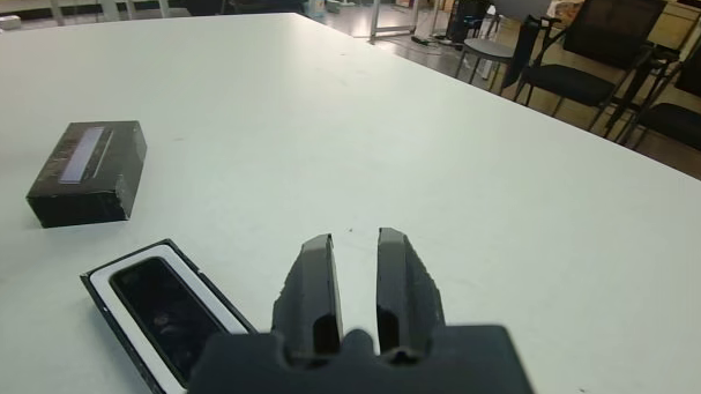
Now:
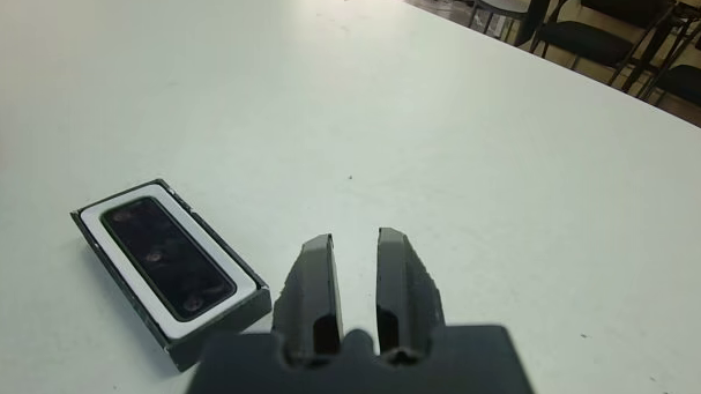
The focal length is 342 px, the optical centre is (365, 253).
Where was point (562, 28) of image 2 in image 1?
[546, 71]
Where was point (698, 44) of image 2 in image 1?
[677, 83]
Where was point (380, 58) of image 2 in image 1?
[376, 110]
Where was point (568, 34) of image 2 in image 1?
[552, 76]
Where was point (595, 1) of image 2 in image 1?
[576, 46]
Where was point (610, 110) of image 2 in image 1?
[594, 157]
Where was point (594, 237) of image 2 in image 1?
[584, 287]
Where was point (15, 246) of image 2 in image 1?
[23, 307]
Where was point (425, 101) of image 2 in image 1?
[419, 152]
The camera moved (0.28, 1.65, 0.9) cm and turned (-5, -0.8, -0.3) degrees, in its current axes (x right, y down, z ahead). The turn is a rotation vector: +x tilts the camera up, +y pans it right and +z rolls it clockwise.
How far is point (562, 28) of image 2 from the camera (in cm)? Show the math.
Match in image 1: (546, 71)
Lens distortion: small
With the camera's turn undone = (546, 71) rotated by (5, 0.8, 0.3) degrees = (563, 30)
Disparity in y = 30 - 28 = 2 px, too small to triangulate
Estimated depth ≈ 226.6 cm
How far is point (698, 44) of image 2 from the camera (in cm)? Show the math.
Match in image 1: (677, 83)
Lens distortion: too large to triangulate
Estimated depth ≈ 206.5 cm
